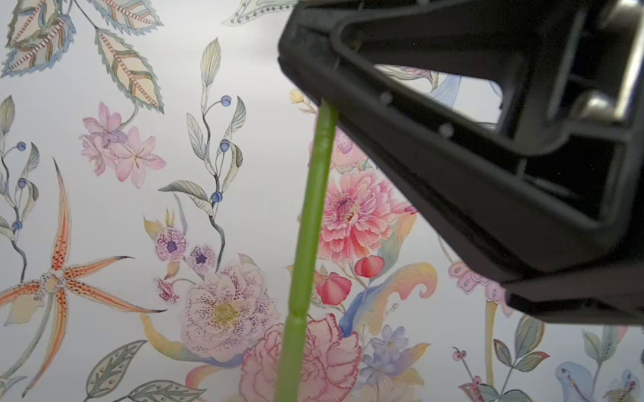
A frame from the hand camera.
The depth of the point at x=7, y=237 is 0.393 m.
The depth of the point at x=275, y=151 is 0.475 m.
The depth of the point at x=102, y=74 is 0.414 m.
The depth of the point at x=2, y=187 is 0.389 m.
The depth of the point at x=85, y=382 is 0.425 m.
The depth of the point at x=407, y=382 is 0.543 m.
